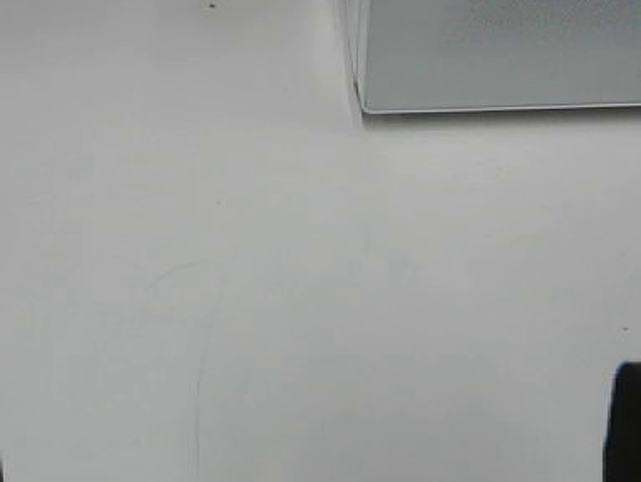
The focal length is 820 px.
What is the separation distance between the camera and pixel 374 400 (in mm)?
412

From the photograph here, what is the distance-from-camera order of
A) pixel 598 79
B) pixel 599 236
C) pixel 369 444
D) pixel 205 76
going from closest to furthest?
pixel 369 444 → pixel 599 236 → pixel 598 79 → pixel 205 76

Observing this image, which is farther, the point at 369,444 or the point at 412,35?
the point at 412,35

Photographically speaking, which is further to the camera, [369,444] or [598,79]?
[598,79]

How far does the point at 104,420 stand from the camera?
1.325 ft

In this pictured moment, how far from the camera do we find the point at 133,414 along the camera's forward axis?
40.7 centimetres

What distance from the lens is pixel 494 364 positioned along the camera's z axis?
1.397ft

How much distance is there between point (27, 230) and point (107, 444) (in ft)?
0.518

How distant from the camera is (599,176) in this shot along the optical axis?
518mm

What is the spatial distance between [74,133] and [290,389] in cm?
24.6

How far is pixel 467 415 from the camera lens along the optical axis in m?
0.406

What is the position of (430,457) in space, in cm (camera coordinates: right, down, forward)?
(5.2, 10.3, 39.1)

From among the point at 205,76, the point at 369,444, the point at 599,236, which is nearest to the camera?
the point at 369,444

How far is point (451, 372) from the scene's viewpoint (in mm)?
423

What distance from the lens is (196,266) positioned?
47.0 centimetres

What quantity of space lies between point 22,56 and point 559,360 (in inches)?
17.01

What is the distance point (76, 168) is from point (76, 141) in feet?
0.086

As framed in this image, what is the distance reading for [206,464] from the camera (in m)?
0.389

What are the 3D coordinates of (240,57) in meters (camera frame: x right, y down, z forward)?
(-0.059, -0.133, 0.602)

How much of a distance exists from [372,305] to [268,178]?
0.386 feet

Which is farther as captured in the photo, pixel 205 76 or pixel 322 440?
pixel 205 76

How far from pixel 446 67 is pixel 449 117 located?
0.053 metres

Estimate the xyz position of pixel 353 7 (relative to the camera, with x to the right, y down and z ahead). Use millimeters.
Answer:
(22, -151, 538)
